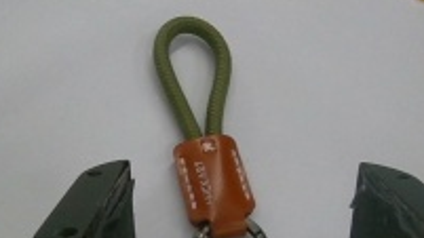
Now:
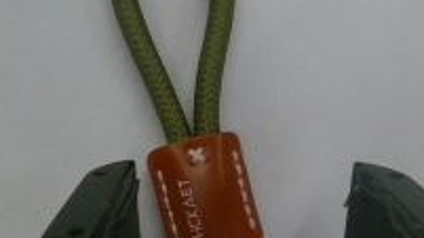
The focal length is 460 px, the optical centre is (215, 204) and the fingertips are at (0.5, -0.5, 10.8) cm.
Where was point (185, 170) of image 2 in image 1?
[200, 156]
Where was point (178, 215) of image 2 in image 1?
[194, 185]
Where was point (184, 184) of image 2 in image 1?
[199, 164]
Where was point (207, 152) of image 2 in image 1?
[215, 146]
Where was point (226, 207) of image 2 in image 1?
[229, 181]
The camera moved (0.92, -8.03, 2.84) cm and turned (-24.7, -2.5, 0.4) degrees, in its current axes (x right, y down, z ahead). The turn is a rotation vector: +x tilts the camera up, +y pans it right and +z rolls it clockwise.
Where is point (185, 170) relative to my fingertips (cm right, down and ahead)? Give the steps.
Same point in image 1: (200, 156)
Lens distortion: small
Corrected for the turn = (200, 156) rotated by (24.7, 2.5, -0.4) degrees = (218, -69)
Parallax in y = -69 − 170 = -239 px
Pixels from centre = -69 − 204 = -273 px
Depth = (focal length × move down − pixels from centre × move ahead) ÷ parallax = (460 × (-8.03) − (-273) × 2.84) ÷ (-239) = (-3693.8 − (-775.32)) ÷ (-239) = -2918.48 ÷ (-239) = 12.2 cm
Right of the camera = (x − centre x) × depth ÷ focal length = (185 − 215) × 12.2 ÷ 460 = -0.8 cm
Down from the camera = (y − centre y) × depth ÷ focal length = (170 − 204) × 12.2 ÷ 460 = -0.9 cm
From the fingertips = (right, down, depth) − fingertips = (-0.8, -0.9, 12.2) − (0.5, -0.5, 10.8) = (-1.3, -0.4, 1.4) cm
Between the fingers? maybe
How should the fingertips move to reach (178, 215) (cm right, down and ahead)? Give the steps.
Same point in image 1: (194, 185)
Lens distortion: small
Corrected for the turn = (194, 185) rotated by (24.7, 2.5, -0.4) degrees = (212, -31)
Parallax in y = -31 − 215 = -246 px
Pixels from centre = -31 − 204 = -235 px
Depth = (focal length × move down − pixels from centre × move ahead) ÷ parallax = (460 × (-8.03) − (-235) × 2.84) ÷ (-246) = (-3693.8 − (-667.4)) ÷ (-246) = -3026.4 ÷ (-246) = 12.3 cm
Right of the camera = (x − centre x) × depth ÷ focal length = (178 − 215) × 12.3 ÷ 460 = -1.0 cm
Down from the camera = (y − centre y) × depth ÷ focal length = (215 − 204) × 12.3 ÷ 460 = 0.3 cm
From the fingertips = (right, down, depth) − fingertips = (-1.0, 0.3, 12.3) − (0.5, -0.5, 10.8) = (-1.5, 0.8, 1.5) cm
Between the fingers? maybe
